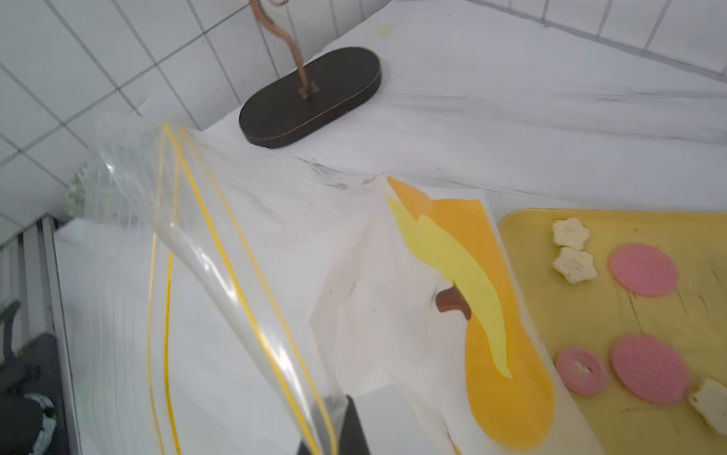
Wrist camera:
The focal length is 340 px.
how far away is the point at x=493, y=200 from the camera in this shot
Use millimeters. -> About 354mm.
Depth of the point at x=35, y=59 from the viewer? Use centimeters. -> Approximately 35.6cm.
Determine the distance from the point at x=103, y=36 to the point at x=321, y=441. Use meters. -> About 0.505m.
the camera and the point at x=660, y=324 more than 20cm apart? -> yes
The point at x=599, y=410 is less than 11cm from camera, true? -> no
